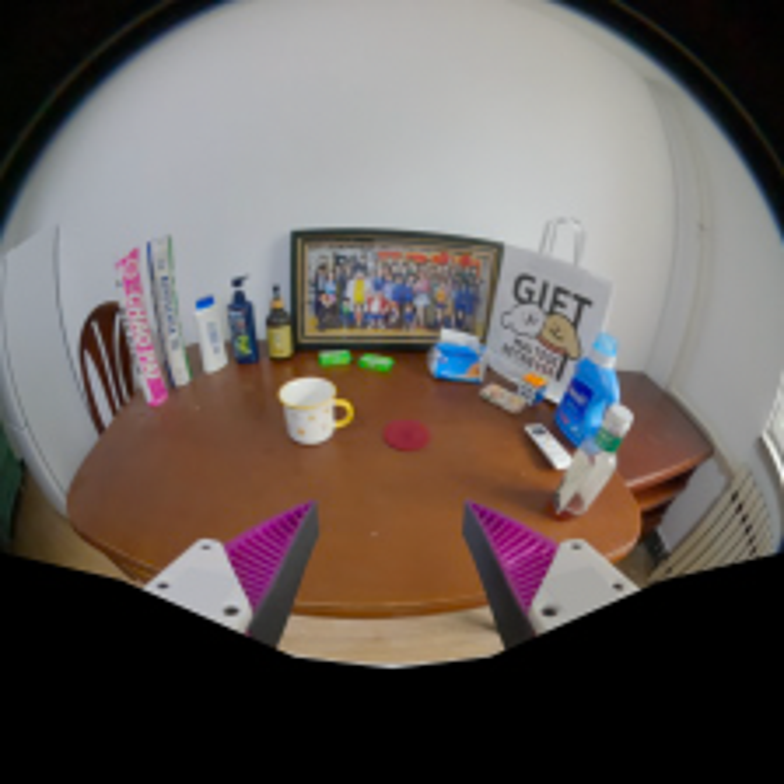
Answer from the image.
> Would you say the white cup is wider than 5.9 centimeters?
yes
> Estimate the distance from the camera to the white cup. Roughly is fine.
48 centimeters
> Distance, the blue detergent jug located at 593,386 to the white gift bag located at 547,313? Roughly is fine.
23 centimeters
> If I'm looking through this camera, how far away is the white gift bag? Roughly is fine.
64 centimeters
